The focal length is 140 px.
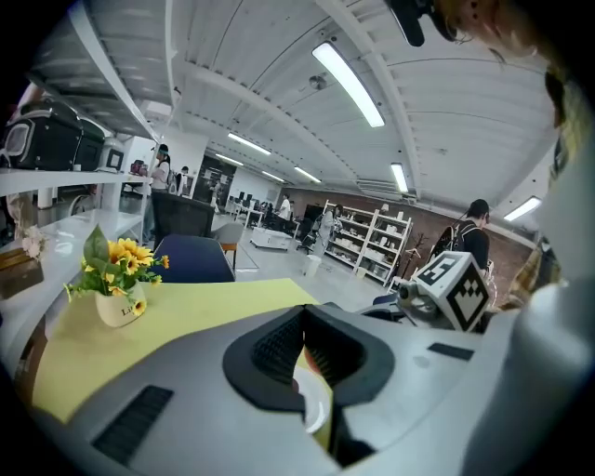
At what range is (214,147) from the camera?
4280 millimetres

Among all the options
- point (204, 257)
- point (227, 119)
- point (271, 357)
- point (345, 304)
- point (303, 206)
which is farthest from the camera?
point (303, 206)

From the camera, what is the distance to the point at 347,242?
4385mm

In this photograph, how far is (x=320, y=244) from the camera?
2932 millimetres

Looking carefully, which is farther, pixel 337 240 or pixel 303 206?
pixel 303 206

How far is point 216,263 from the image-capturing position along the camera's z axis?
0.664 meters

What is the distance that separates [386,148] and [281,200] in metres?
3.728

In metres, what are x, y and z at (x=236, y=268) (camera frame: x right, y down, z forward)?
(-0.991, 0.488, 2.070)

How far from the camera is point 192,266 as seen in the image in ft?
1.861

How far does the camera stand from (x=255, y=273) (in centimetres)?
211.2

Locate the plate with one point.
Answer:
(318, 410)

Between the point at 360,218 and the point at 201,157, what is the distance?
5803mm

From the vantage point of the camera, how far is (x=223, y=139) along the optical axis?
379.7cm

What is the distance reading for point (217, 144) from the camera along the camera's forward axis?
14.052 ft

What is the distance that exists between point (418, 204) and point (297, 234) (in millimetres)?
3983

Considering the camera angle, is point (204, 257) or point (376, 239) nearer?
point (204, 257)

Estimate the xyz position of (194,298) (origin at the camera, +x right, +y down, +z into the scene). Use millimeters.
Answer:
(-308, 181, 337)

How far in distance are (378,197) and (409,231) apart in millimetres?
1442
